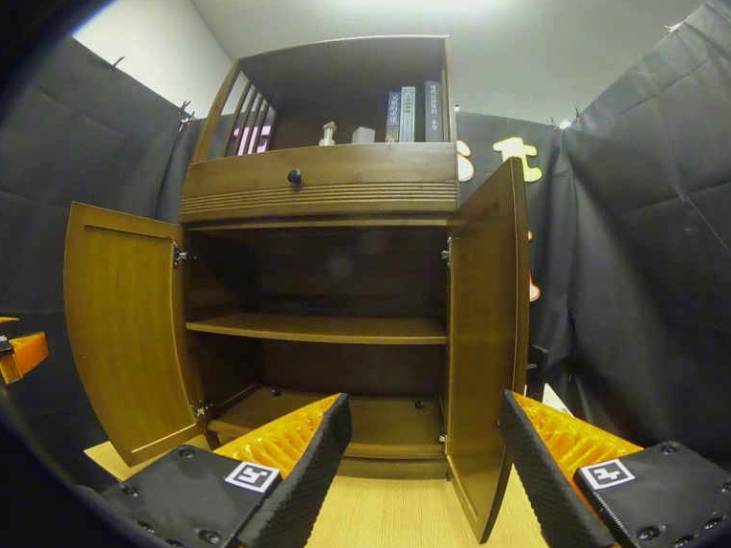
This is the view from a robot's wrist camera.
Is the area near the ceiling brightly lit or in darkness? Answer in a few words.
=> Brightly lit
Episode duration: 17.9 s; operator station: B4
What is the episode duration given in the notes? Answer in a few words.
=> 17.9 s
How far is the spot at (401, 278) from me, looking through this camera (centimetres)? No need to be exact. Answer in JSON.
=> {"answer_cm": 81}
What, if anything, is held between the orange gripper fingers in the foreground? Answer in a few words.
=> Nothing
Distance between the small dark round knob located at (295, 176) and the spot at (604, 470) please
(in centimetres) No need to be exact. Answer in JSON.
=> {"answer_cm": 57}
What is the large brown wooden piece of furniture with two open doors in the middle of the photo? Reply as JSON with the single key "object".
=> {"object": "cabinet"}
